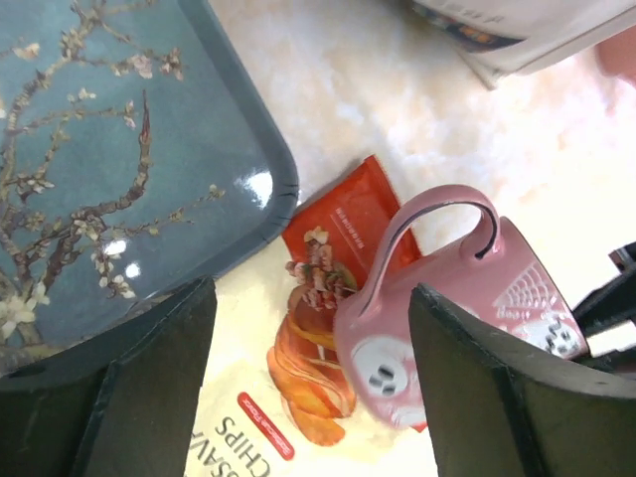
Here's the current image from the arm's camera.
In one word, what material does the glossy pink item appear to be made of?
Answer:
Ceramic
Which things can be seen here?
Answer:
Mug, chip bag, floral tray, gripper fingers
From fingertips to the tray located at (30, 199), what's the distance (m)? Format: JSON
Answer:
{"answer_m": 0.175}
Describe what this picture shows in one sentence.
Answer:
A gripper's dark fingers reach toward a pink mug lying on its side on a bag of cassava chips, beside a dark tray with a floral branch design.
